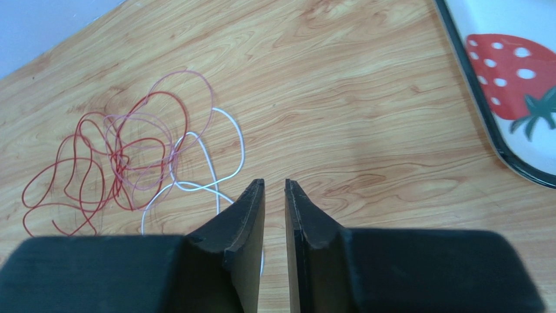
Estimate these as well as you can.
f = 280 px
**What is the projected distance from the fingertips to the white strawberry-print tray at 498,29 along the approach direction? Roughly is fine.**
12 cm from the fingertips.

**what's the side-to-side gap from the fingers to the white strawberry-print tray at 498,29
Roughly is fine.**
Roughly 17 cm to the right for the white strawberry-print tray at 498,29.

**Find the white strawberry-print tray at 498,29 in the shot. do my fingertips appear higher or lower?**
The fingertips are lower in the shot.

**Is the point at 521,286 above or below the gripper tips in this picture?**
In the picture, the point at 521,286 is below the gripper tips.

